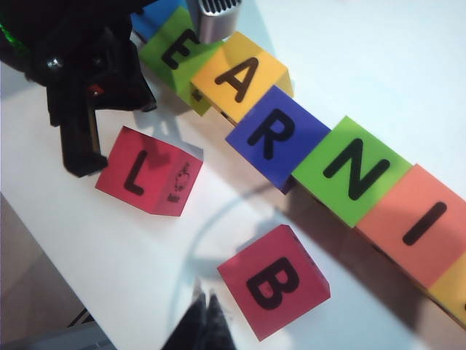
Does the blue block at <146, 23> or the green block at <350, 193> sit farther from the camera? It's the blue block.
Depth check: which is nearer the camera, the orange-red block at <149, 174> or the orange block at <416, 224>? Going with the orange block.
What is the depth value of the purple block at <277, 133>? Close to 22cm.
